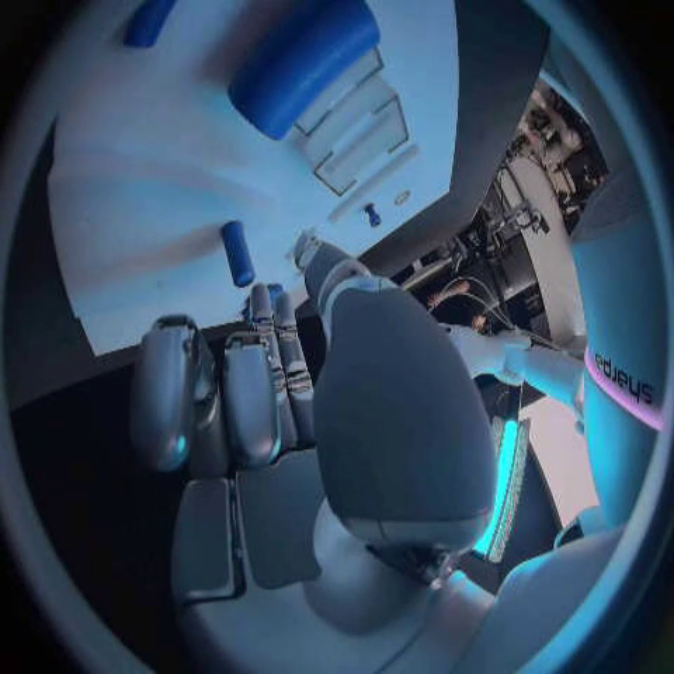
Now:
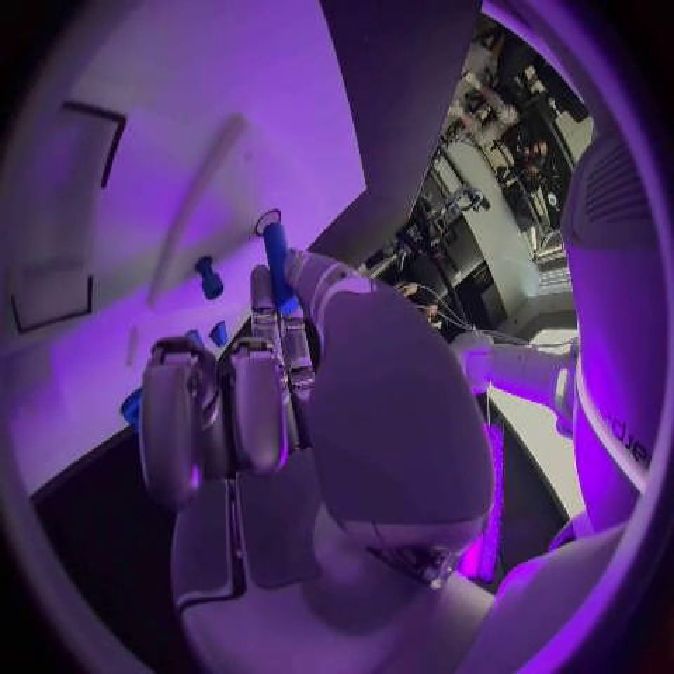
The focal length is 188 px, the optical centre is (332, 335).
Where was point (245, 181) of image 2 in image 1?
[404, 172]
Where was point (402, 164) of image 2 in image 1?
[472, 179]
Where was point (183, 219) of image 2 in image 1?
[376, 177]
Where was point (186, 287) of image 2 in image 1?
[352, 215]
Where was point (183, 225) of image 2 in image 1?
[374, 180]
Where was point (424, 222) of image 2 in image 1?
[483, 229]
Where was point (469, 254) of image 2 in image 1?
[523, 273]
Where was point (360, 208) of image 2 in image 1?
[440, 204]
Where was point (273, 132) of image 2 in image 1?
[421, 153]
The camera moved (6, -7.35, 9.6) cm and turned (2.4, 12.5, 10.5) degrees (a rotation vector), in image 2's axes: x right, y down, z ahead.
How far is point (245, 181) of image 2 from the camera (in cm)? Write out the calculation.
In image 1: (404, 172)
Lens distortion: too large to triangulate
Estimated depth: about 8.2 cm
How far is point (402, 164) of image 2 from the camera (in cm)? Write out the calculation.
In image 1: (472, 179)
Lens distortion: too large to triangulate
Estimated depth: about 19.9 cm
